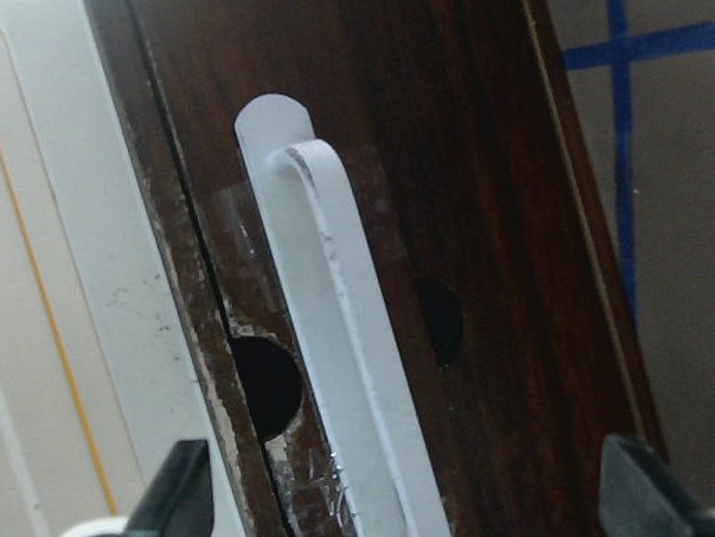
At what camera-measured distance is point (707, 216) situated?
269mm

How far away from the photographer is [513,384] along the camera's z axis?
28.3cm

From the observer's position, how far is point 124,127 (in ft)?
0.730

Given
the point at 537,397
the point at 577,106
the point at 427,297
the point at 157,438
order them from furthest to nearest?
the point at 577,106 → the point at 537,397 → the point at 427,297 → the point at 157,438

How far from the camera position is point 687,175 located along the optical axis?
0.272 metres

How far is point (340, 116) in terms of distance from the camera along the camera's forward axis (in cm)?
25.4

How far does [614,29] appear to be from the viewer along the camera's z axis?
28.2 centimetres

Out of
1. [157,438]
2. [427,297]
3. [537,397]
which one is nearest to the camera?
[157,438]

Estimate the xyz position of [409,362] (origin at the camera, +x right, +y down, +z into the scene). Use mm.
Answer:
(21, 38, 259)

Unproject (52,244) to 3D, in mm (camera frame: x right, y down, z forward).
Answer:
(-100, -8, 213)

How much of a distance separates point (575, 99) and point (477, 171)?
0.068m

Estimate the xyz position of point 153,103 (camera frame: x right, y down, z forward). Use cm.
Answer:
(-7.0, -5.7, 22.5)

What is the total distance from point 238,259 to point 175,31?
82 millimetres

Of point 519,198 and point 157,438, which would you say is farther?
point 519,198

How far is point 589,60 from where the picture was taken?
29.7cm

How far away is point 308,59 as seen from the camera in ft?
0.819

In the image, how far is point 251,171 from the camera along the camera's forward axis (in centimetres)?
23.1

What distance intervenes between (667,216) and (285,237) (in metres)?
0.170

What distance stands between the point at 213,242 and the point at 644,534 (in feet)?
0.524

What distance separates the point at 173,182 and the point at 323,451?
110 millimetres

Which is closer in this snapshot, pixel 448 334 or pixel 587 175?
pixel 448 334

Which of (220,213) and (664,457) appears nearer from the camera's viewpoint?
(220,213)

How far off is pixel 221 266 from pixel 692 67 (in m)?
0.198
